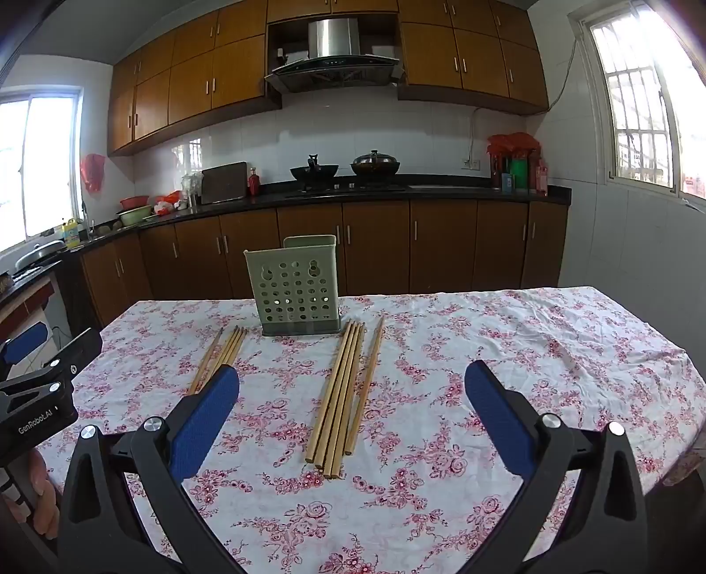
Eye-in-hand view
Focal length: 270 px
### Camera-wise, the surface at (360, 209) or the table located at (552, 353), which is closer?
The table located at (552, 353)

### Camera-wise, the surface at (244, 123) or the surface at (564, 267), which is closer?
The surface at (564, 267)

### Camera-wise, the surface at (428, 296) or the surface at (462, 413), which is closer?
The surface at (462, 413)

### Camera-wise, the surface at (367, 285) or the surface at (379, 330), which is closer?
The surface at (379, 330)

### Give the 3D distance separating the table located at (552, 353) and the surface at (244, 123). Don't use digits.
Two thousand two hundred seventy-four millimetres

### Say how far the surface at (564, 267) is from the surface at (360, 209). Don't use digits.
One thousand four hundred seventy-two millimetres

